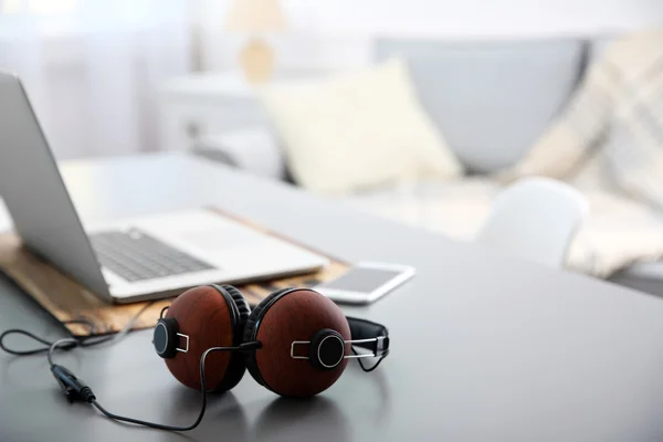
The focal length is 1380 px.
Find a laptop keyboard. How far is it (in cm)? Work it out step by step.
Position in the image: (141, 256)
Endpoints: (92, 245), (213, 269)
Apparent size = √((213 - 92)² + (269 - 245)²) = 123 px
True size ≈ 12.5 cm
Distance = focal length × true size / apparent size = 1380 × 12.5 / 123 = 140.2 cm
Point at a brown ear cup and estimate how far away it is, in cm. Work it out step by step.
Position in the image: (287, 329)
Endpoints: (283, 395), (301, 288)
Apparent size = √((301 - 283)² + (395 - 288)²) = 109 px
True size ≈ 8.0 cm
Distance = focal length × true size / apparent size = 1380 × 8.0 / 109 = 101.3 cm
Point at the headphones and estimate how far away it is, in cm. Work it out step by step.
Position in the image: (263, 340)
Endpoints: (155, 336), (387, 345)
Apparent size = √((387 - 155)² + (345 - 336)²) = 232 px
True size ≈ 17.5 cm
Distance = focal length × true size / apparent size = 1380 × 17.5 / 232 = 104.1 cm
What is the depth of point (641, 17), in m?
3.020
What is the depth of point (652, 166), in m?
2.512
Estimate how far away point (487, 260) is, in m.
1.412
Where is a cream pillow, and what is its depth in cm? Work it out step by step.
Position in the image: (358, 130)
Endpoints: (270, 115), (460, 164)
Apparent size = √((460 - 270)² + (164 - 115)²) = 196 px
True size ≈ 39.9 cm
Distance = focal length × true size / apparent size = 1380 × 39.9 / 196 = 280.9 cm
